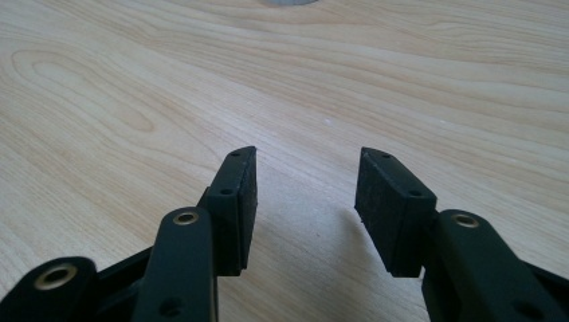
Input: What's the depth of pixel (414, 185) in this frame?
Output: roughly 3.0 in
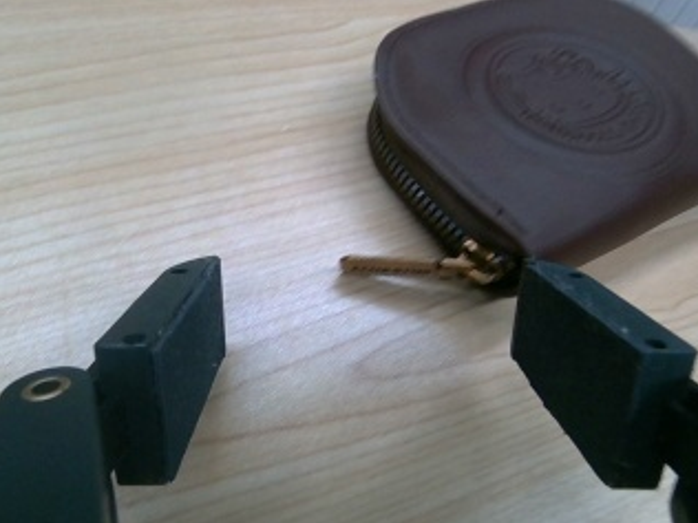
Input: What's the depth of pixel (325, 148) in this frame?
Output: roughly 5.8 in
